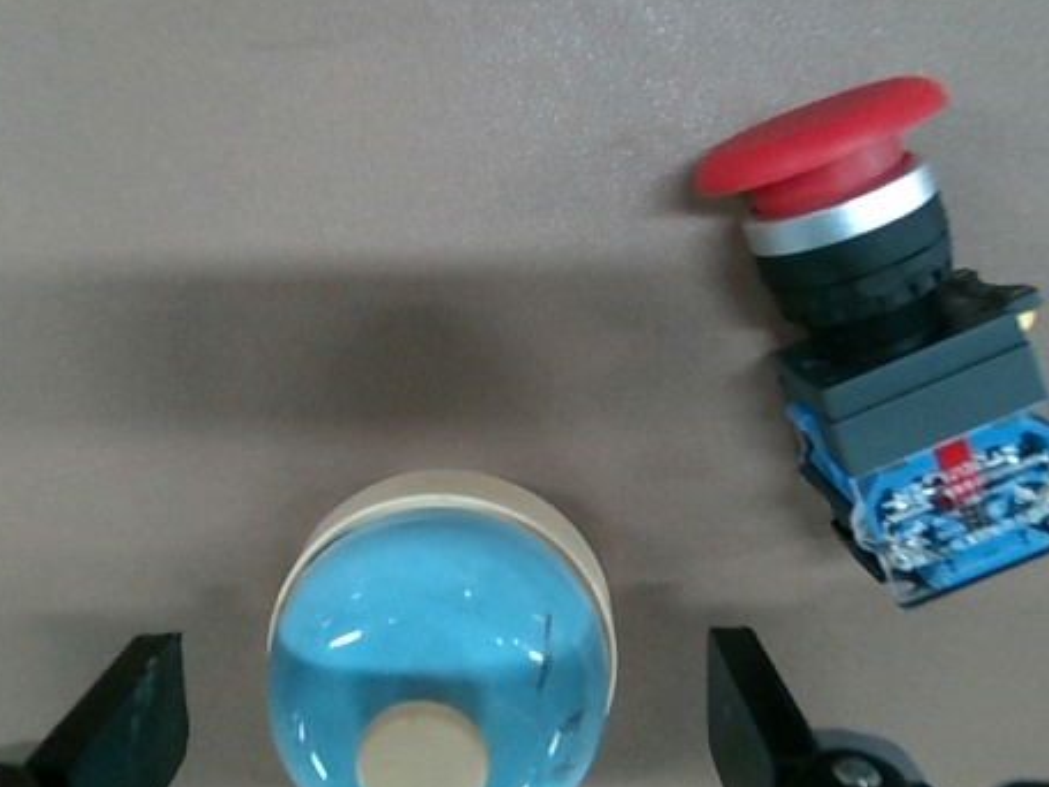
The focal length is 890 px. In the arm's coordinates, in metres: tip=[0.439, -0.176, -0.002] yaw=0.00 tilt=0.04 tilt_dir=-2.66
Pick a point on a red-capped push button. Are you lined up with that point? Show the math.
Red-capped push button: pixel (833, 148)
Spot straight below the gripper: (445, 647)
Offset right in the image ~ 0.059 m
Offset up in the image ~ 0.088 m
Image right, in the arm's axes = (cos(yaw), sin(yaw)) = (cos(0.00), sin(0.00)) = (1.000, 0.000)
Image up, in the arm's axes = (-sin(yaw), cos(yaw)) = (0.000, 1.000)
Move = offset right * image right + offset up * image up = 0.059 * (1.000, 0.000) + 0.088 * (0.000, 1.000) = (0.059, 0.088) m
New position = tip + move = (0.439, -0.176) + (0.059, 0.088) = (0.498, -0.088) m
Distance to move = sqrt(0.059**2 + 0.088**2) = 0.106 m
Lined up (within 0.02 m)? 0.106 >= 0.02, so no
